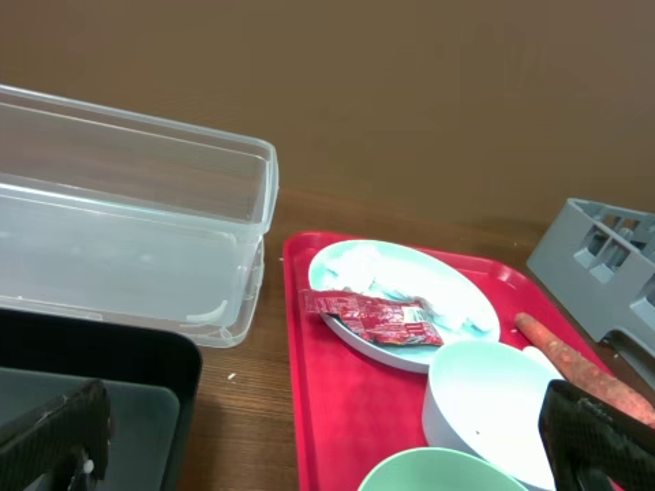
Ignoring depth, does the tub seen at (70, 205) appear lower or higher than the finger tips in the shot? higher
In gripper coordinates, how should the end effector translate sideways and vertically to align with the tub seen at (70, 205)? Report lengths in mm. left by 155 millimeters; down by 21 millimeters
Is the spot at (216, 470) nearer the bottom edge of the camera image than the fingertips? yes
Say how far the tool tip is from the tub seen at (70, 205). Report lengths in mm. 235 millimeters
